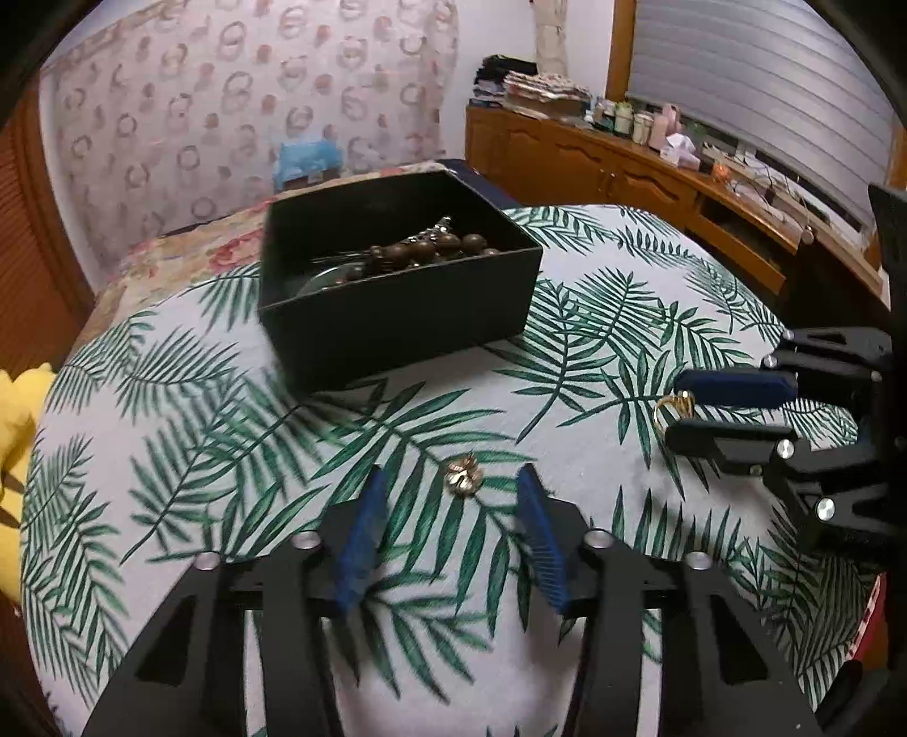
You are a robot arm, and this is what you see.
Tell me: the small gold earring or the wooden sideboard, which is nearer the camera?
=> I'd say the small gold earring.
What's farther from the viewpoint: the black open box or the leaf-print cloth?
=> That would be the leaf-print cloth.
